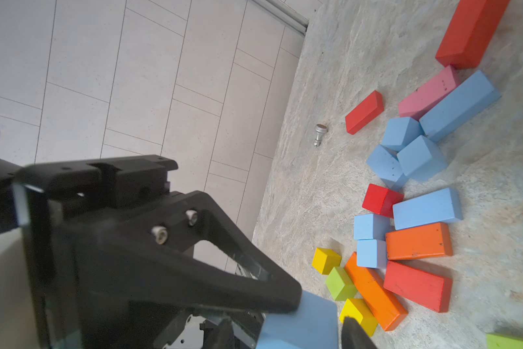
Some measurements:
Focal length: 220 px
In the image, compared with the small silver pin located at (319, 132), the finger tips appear lower.
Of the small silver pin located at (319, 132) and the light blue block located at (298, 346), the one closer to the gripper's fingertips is the light blue block.
